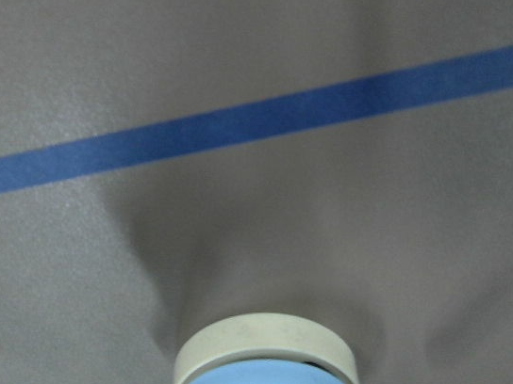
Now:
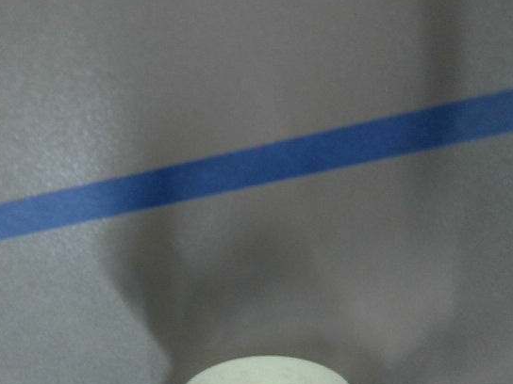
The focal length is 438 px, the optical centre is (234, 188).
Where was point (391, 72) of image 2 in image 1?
[386, 31]
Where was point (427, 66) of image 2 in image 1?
[419, 26]
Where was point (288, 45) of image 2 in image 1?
[292, 3]
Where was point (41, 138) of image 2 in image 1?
[61, 88]
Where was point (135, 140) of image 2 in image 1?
[149, 92]
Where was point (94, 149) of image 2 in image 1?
[111, 100]
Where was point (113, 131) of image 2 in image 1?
[129, 82]
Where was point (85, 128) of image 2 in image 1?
[103, 79]
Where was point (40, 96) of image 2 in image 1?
[63, 47]
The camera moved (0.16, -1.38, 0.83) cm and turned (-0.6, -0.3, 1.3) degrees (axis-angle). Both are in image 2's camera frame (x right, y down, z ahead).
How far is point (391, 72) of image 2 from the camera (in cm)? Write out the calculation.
Same point in image 1: (386, 31)
Lens distortion: small
Without the rotation = (386, 31) rotated by (0.6, 0.3, -1.3) degrees = (385, 22)
Parallax in y = 22 - 72 = -50 px
Pixels from centre = 22 - 188 = -166 px
Depth = (focal length * move down - pixels from centre * move ahead) / parallax = (438 * (-1.38) - (-166) * 0.83) / (-50) = (-604.44 - (-137.78)) / (-50) = -466.66 / (-50) = 9.3 cm
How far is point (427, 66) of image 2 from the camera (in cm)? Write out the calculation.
Same point in image 1: (419, 26)
Lens distortion: small
Without the rotation = (419, 26) rotated by (0.6, 0.3, -1.3) degrees = (419, 16)
Parallax in y = 16 - 66 = -50 px
Pixels from centre = 16 - 188 = -172 px
Depth = (focal length * move down - pixels from centre * move ahead) / parallax = (438 * (-1.38) - (-172) * 0.83) / (-50) = (-604.44 - (-142.76)) / (-50) = -461.68 / (-50) = 9.2 cm
